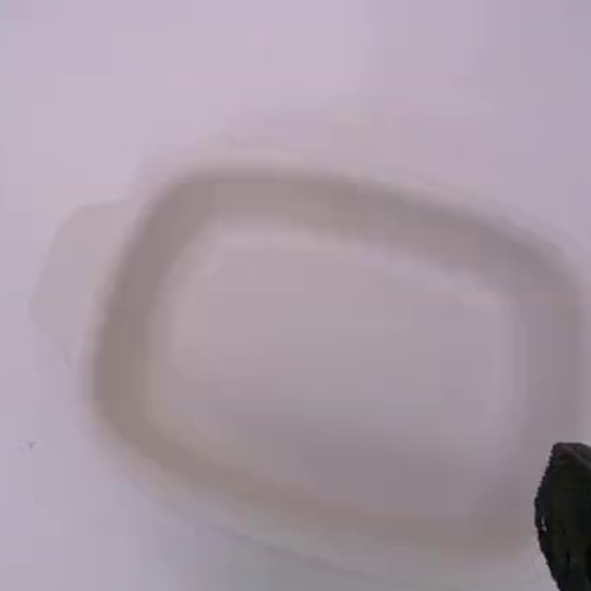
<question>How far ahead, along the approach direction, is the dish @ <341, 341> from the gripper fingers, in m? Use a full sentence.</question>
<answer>Depth-wise, along the approach, the dish @ <341, 341> lies in front of the fingers by 0.168 m.</answer>
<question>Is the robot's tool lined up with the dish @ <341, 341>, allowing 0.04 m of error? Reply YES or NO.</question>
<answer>NO</answer>
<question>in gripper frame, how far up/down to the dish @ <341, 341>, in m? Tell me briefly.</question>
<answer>It's 0.089 m down in the gripper's frame.</answer>
